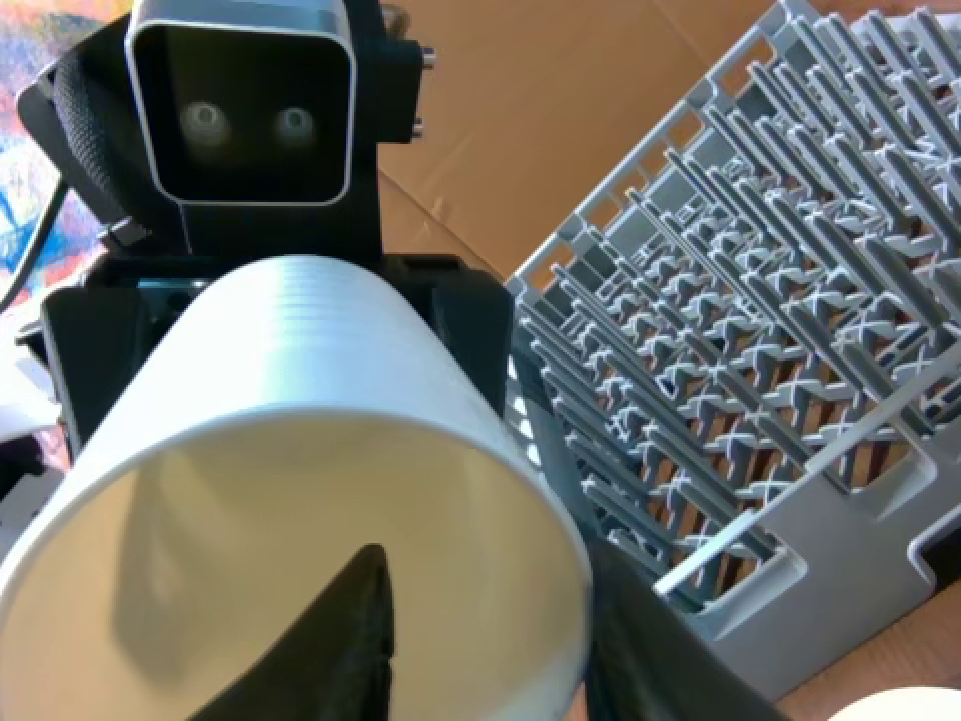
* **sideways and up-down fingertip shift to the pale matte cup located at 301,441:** left: 1.2 inches / up: 0.3 inches
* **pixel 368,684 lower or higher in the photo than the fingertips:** lower
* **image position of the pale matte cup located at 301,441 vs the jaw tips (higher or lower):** higher
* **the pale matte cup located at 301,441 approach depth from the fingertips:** 1.2 inches
